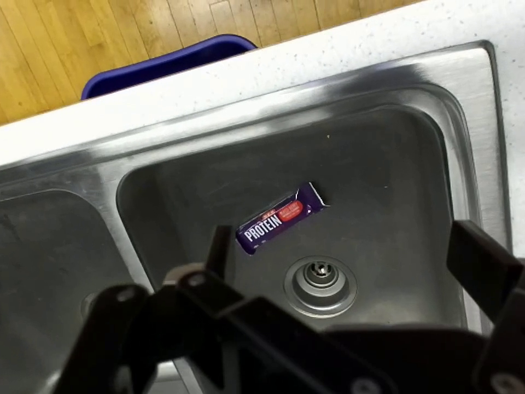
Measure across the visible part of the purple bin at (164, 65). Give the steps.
True span ≈ 33.9 cm
Edges: (83, 88), (247, 39)
Apparent span = √((247 − 83)² + (88 − 39)²) = 171 px
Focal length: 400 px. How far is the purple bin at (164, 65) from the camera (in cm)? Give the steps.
Depth = focal length × true span ÷ apparent span = 400 × 33.9 ÷ 171 = 79.3 cm
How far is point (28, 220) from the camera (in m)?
0.65
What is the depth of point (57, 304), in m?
0.71
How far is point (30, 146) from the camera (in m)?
0.44
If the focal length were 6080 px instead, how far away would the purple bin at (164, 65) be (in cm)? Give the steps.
Depth = focal length × true span ÷ apparent span = 6080 × 33.9 ÷ 171 = 1205.3 cm
